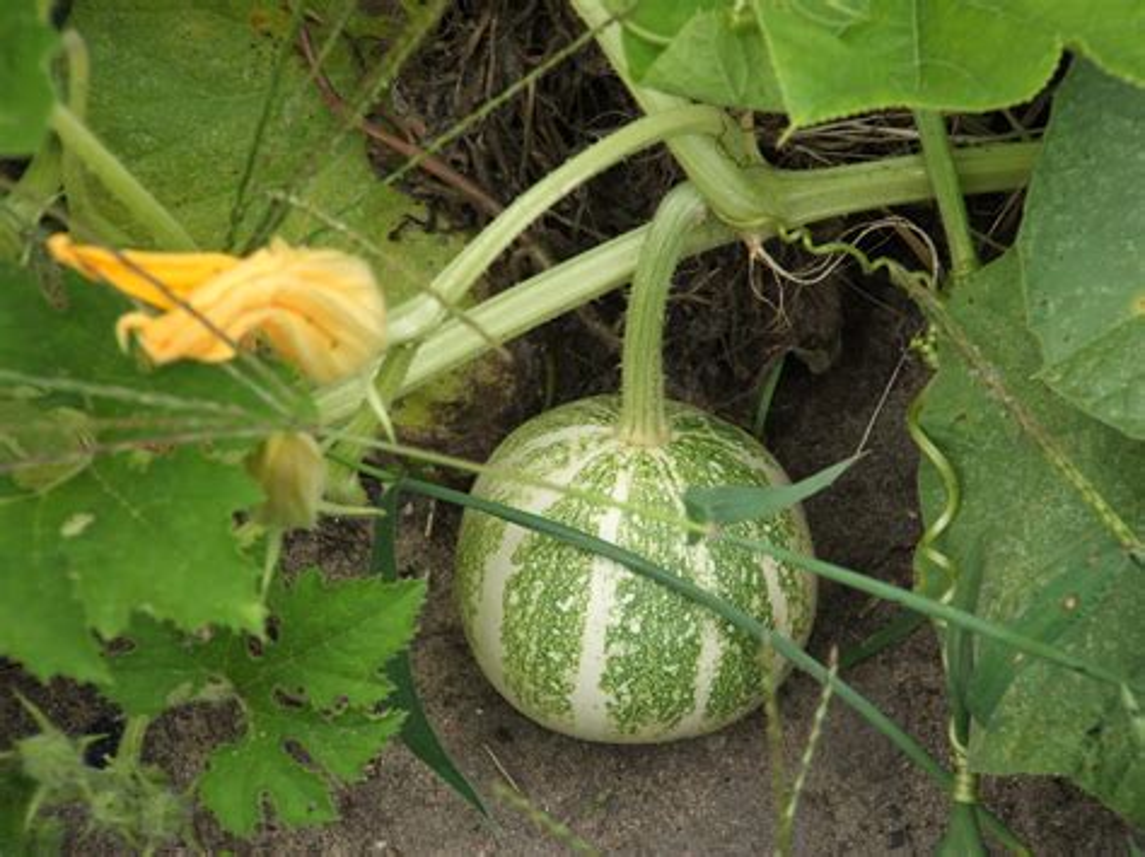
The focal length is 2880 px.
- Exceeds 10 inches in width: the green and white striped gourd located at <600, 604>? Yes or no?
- no
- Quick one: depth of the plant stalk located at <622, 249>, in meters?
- 1.044 meters from the camera.
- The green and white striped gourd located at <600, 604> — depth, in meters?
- It's roughly 1.068 meters from the lens.
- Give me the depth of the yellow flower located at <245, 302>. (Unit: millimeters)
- The camera is 824 millimeters from the yellow flower located at <245, 302>.
